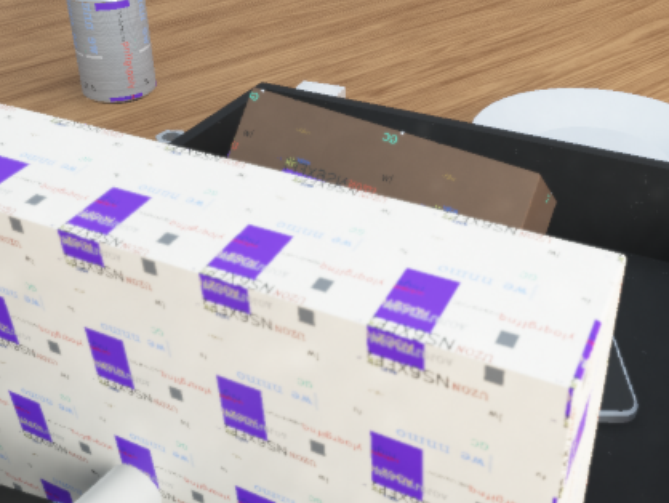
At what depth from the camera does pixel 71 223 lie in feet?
0.928

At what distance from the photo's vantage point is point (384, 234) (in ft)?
0.884

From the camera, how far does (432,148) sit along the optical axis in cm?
43.2

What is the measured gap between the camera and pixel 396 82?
0.881 meters

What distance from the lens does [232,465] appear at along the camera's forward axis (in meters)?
0.311

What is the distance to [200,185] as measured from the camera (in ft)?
0.978

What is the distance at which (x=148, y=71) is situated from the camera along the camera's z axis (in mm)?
846

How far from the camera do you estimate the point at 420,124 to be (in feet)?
2.073

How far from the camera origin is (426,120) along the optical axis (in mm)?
628
